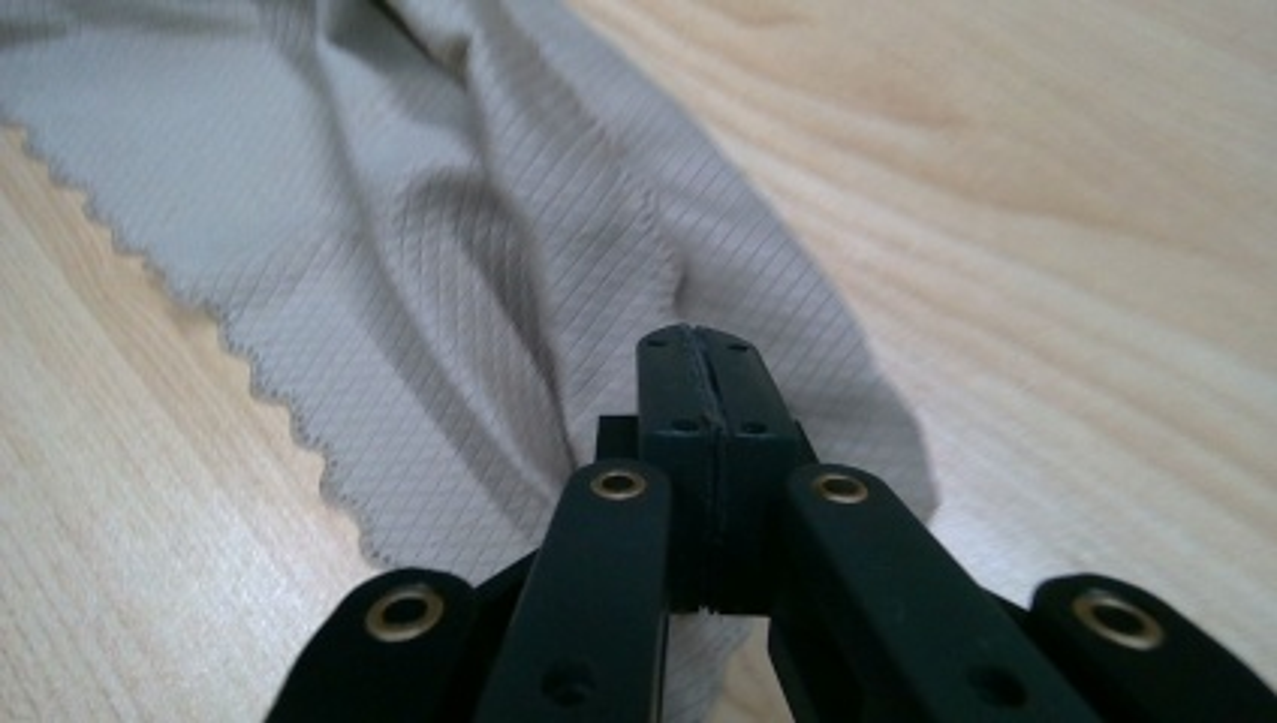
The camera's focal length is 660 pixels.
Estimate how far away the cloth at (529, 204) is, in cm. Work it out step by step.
True size ≈ 11.0 cm
Endpoints: (290, 405), (662, 94)
Size in the image = √((662 - 290)² + (405 - 94)²) = 485 px
Depth = focal length · true size / size in the image = 660 · 11.0 / 485 = 15.0 cm
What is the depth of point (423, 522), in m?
0.12
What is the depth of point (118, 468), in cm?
12.2
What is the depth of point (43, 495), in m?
0.12
